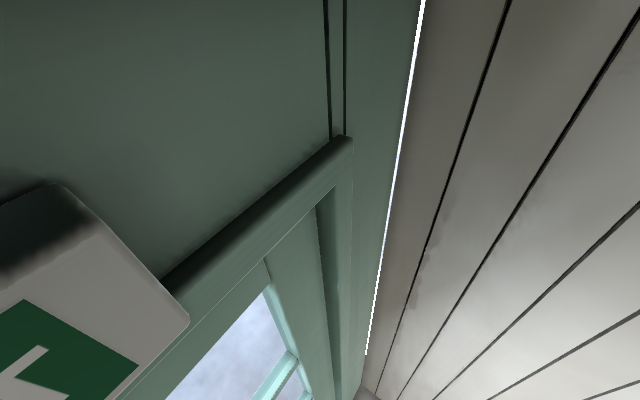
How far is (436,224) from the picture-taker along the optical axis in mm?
603

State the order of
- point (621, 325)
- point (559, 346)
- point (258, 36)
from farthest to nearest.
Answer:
point (559, 346), point (621, 325), point (258, 36)

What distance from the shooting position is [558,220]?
44.5cm

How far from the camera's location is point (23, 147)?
10.8 centimetres

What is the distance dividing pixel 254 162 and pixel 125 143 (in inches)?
3.71

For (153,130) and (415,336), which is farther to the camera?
(415,336)

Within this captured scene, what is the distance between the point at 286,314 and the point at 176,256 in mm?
260

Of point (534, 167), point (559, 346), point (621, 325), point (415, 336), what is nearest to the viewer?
point (534, 167)

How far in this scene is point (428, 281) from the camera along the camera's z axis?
2.429 feet

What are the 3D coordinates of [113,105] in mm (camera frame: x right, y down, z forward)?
(-100, -46, 128)

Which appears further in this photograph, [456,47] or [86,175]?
[456,47]

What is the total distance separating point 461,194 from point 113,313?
0.55m

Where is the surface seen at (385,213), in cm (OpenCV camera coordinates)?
(16.1, 3.3, 65.0)

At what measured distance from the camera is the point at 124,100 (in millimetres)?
131

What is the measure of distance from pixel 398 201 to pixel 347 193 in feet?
1.04

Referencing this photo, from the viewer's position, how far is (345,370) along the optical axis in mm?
900

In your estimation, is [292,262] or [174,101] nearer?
[174,101]

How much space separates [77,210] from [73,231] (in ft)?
0.04

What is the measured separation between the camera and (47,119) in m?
0.11

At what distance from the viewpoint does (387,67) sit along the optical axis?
36.1 centimetres

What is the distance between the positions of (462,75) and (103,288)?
481 mm

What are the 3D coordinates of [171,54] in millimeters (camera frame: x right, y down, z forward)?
(-79, -77, 140)

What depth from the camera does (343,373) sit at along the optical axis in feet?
2.91
